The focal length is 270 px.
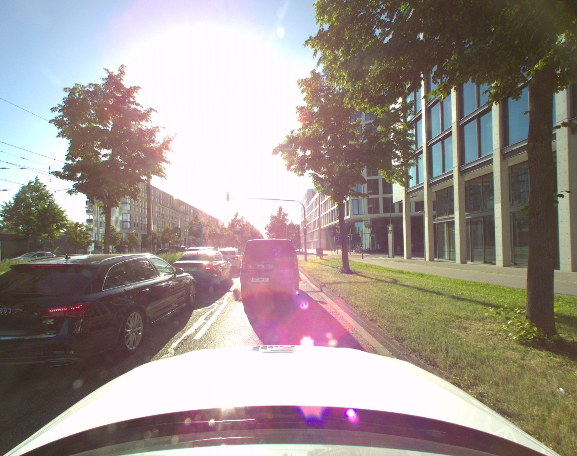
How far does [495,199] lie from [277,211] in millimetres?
53655

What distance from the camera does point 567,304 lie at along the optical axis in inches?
263

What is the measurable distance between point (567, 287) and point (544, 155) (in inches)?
338

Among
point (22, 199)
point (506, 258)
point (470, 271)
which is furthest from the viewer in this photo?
point (22, 199)

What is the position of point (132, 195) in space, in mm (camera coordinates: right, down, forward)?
(-9232, -1907, 15150)

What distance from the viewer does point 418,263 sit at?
902 inches

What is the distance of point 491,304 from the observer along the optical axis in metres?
6.45

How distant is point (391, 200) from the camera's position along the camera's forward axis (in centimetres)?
4150

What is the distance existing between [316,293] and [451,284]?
16.1 feet

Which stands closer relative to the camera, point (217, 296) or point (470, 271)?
point (217, 296)

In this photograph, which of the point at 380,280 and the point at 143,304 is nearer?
the point at 143,304

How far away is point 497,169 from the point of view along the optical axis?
1820 centimetres

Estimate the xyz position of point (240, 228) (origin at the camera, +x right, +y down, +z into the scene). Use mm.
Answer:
(-12571, 323, 67265)

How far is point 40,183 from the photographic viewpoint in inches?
1298

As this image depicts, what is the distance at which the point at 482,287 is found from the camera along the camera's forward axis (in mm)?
9789

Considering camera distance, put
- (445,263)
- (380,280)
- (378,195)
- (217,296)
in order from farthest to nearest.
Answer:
(378,195)
(445,263)
(380,280)
(217,296)

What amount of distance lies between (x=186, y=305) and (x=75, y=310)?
3663 millimetres

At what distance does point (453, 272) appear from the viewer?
15.1 m

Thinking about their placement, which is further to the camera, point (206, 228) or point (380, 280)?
point (206, 228)

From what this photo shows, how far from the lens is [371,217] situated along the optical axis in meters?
50.0

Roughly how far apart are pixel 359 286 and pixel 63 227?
84.3 feet

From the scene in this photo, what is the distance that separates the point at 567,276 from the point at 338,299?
11.4 metres

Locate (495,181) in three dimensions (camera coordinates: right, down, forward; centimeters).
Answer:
(1322, -288, 1828)
